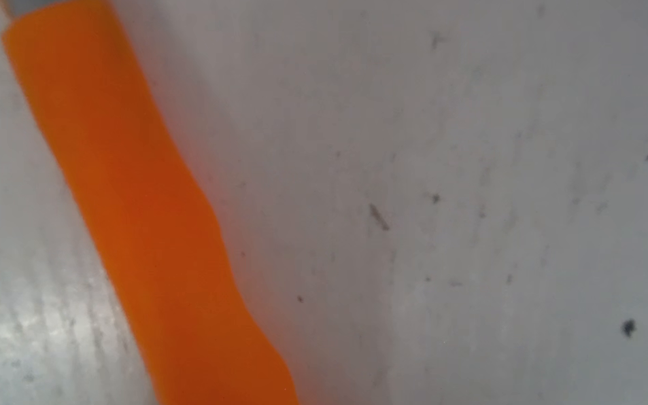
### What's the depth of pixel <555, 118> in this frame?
8.0 cm

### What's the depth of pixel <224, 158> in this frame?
6.8 cm

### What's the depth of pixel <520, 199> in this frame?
8.3 cm

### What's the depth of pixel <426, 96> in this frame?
7.4 cm

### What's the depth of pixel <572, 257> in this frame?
8.9 cm

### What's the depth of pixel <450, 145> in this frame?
7.7 cm

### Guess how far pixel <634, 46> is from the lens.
7.9 cm

